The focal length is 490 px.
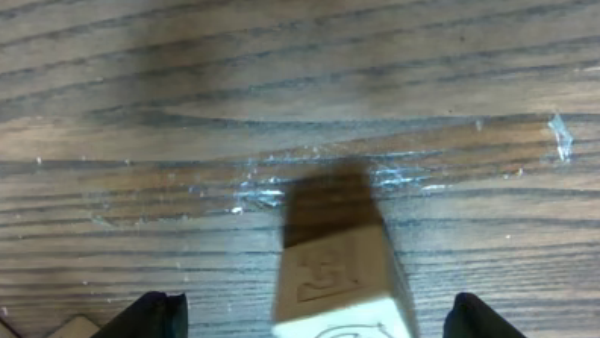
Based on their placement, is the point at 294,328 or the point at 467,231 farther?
the point at 467,231

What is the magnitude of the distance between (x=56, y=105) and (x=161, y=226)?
4.3cm

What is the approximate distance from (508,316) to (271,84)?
0.104 metres

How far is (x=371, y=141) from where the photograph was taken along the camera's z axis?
5.03 inches

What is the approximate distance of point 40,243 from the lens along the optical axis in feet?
0.475

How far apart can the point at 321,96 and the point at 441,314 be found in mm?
81

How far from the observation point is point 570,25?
0.113 metres

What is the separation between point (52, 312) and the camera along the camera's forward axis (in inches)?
6.20

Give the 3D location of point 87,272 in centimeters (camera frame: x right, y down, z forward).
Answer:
(-6.4, 3.1, 14.9)

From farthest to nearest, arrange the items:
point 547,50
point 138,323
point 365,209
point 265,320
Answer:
point 265,320 → point 365,209 → point 547,50 → point 138,323

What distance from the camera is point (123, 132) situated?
128 millimetres

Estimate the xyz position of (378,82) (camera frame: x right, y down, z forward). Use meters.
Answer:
(0.019, -0.021, 0.120)

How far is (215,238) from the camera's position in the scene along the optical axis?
0.143 metres

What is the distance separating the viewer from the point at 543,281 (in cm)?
14.9

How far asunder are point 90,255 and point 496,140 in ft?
0.391

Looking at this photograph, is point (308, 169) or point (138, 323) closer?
point (138, 323)

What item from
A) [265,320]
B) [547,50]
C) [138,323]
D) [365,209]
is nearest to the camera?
[138,323]

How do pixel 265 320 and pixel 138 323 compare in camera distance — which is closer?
pixel 138 323

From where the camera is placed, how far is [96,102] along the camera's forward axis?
12.4 cm

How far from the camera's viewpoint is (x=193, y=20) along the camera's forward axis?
11.4 centimetres

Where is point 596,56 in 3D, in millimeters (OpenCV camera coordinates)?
(71, -27, 116)

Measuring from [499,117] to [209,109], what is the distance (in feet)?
0.241
